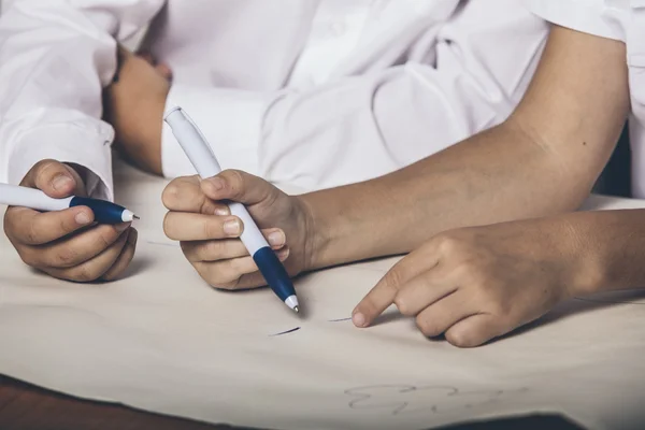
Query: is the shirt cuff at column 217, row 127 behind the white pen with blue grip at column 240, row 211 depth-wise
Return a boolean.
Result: true
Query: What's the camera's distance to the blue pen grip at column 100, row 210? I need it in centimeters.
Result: 83.2 cm
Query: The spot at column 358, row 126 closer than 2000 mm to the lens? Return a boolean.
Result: true
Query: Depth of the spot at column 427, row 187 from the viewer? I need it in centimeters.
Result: 91.5 cm
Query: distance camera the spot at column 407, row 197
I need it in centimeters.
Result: 90.8 cm
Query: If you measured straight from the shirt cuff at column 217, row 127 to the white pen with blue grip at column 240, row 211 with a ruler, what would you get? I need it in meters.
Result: 0.214 m
